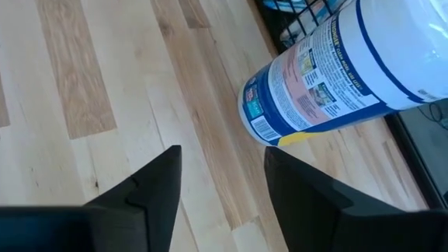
Operator: Gripper pointing at the tub at pixel (347, 73) with under 50 millimetres of offset from its axis?
Robot: No.
Operator: What is the remaining forward travel for the fingers to reach the tub at pixel (347, 73) (mm)?
Robot: 108 millimetres.
